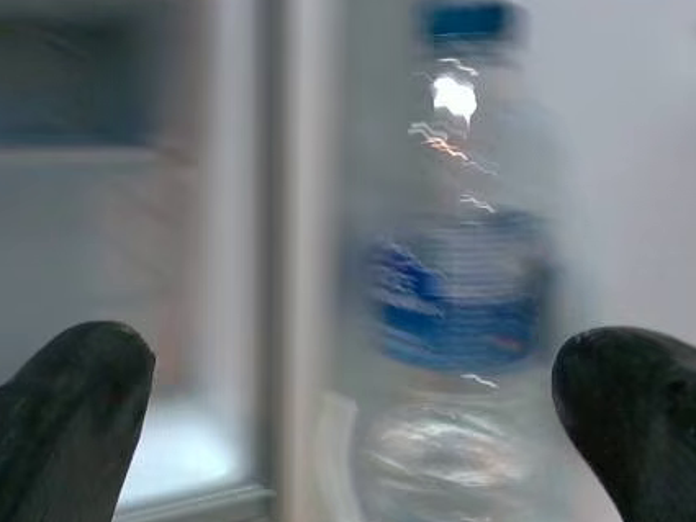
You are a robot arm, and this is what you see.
- closer one? the point at (343, 431) / the point at (605, 362)
= point at (605, 362)
- depth from camera for the point at (125, 380)
[centimetres] Just the number.
= 8.6
- Need the camera-distance difference: the point at (359, 136) minus the point at (36, 455). [centimetres] Just the number.
= 17.6
- how far away is the point at (359, 136) from the point at (605, 362)
[centimetres] Just the number.
= 16.0
- Need depth of the point at (680, 434) from the camera. [centimetres] Just the number.
= 7.4
- depth of the point at (28, 367)
[centimetres] Just the number.
= 7.4
- Measure the straight-line distance from the point at (680, 434) to the point at (28, 367). [centimetres] Just the number.
= 7.5
